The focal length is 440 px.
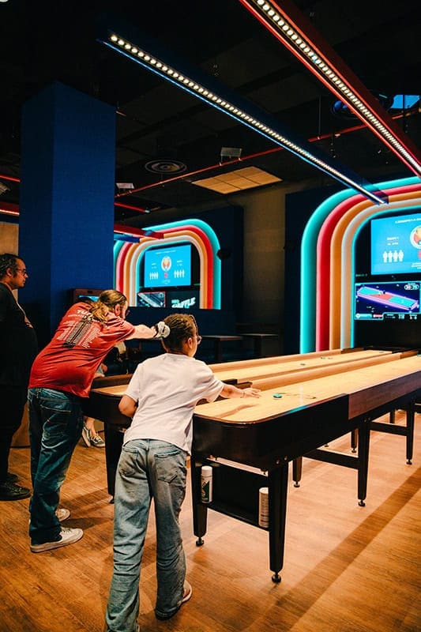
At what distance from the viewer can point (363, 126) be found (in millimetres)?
4719

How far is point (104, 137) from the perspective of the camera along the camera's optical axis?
4.21 meters

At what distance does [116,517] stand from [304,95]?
529 cm

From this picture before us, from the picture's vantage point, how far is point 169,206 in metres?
10.1

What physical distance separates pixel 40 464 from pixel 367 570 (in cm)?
185

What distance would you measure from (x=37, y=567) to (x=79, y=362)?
1.08 meters

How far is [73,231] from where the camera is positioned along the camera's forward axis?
3.99 metres

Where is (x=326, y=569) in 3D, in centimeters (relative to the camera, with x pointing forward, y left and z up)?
(231, -61, -133)

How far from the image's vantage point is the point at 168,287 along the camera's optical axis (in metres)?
10.0

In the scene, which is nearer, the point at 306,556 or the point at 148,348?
the point at 306,556

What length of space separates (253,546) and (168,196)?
7.44 m

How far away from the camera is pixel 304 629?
72.9 inches

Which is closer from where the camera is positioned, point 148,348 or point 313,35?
point 313,35

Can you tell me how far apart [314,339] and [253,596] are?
5.59 meters

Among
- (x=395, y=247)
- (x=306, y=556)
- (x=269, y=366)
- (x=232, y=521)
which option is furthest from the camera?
(x=395, y=247)

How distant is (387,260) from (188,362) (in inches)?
218

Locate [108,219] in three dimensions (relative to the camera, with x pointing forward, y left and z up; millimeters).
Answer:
(4266, 987, 937)

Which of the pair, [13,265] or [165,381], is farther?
[13,265]

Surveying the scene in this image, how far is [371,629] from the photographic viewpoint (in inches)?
72.9

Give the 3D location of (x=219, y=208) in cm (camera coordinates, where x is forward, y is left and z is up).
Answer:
(908, -20, 222)

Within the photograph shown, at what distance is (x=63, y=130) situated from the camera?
390 cm

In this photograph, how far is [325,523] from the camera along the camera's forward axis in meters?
2.85

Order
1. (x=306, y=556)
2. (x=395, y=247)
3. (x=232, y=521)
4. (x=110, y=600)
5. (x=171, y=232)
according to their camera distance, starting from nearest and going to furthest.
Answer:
(x=110, y=600)
(x=306, y=556)
(x=232, y=521)
(x=395, y=247)
(x=171, y=232)
